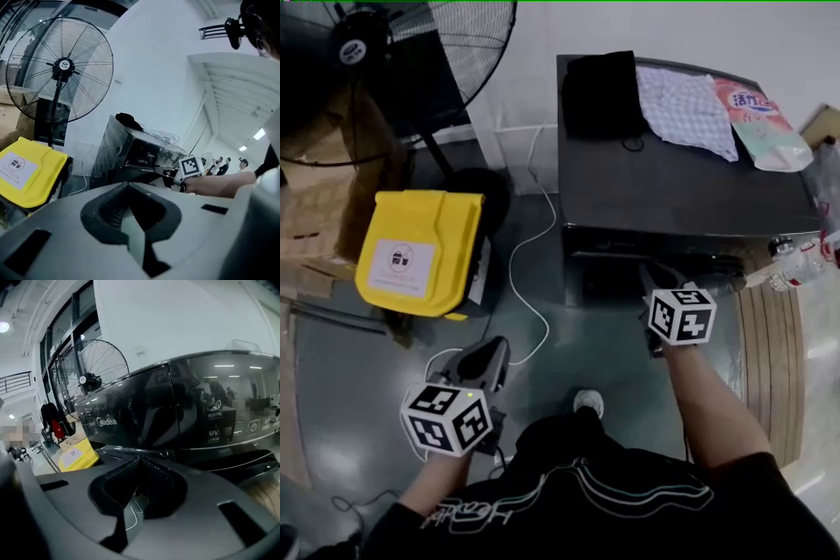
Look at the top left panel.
From the viewpoint of this photo, the machine located at [133, 151] is 0.31 meters away.
Between pixel [174, 86] and pixel [54, 185], the object deeper in the scene is pixel [174, 86].
Of pixel [118, 85] and pixel [123, 157], the one sitting further away is pixel [118, 85].
The distance between the camera and pixel [179, 81] comes out to 1.24 meters.
The segment joining the machine located at [133, 151] and pixel [118, 85] has a length of 0.87 meters.
